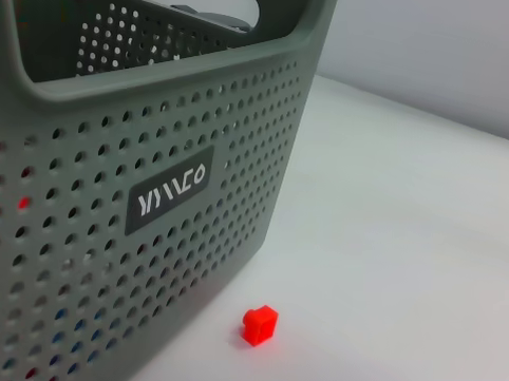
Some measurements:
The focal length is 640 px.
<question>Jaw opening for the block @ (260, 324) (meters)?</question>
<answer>0.018 meters</answer>
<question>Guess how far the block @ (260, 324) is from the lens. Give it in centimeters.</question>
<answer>33.9 centimeters</answer>
